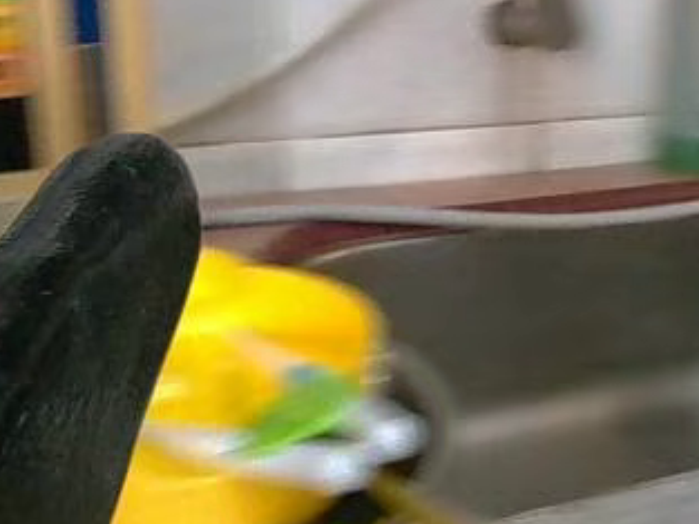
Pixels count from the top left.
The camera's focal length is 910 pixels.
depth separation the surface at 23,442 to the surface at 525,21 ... 500 mm.
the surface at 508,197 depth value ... 596 mm.
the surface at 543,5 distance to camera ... 544 mm.
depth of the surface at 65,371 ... 72 mm.
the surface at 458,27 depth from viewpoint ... 601 mm.
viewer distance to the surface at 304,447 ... 182 mm.
